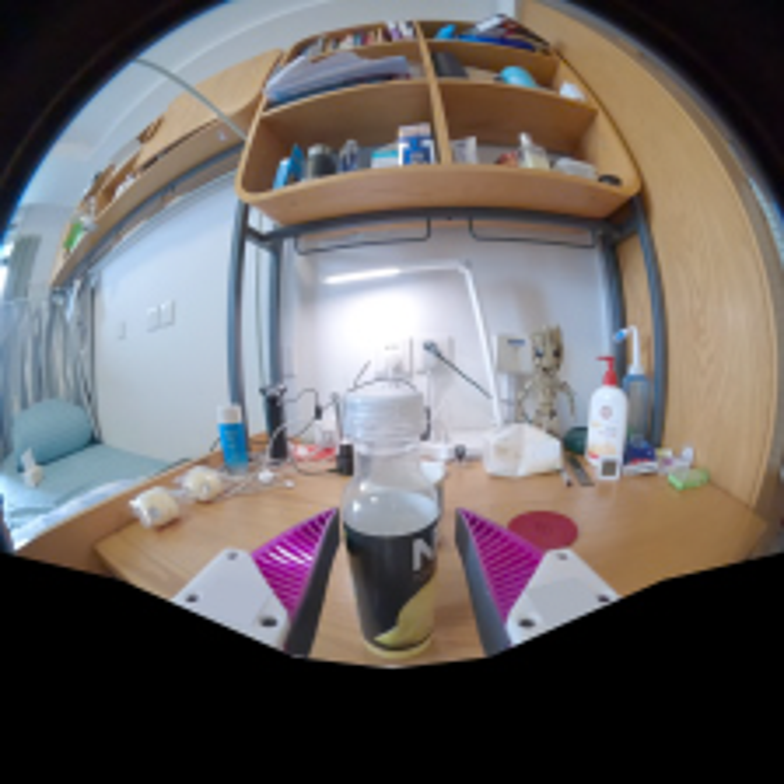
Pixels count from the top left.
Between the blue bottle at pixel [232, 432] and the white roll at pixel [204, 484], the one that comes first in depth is the white roll.
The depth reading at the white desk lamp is 59.7 cm.
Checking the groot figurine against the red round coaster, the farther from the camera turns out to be the groot figurine.
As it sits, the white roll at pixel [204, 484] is 4.8 cm tall.
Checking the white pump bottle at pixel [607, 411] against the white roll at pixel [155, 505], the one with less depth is the white roll.
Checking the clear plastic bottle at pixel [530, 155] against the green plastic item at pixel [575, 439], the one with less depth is the clear plastic bottle.
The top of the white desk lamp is 40.6 cm above the table.
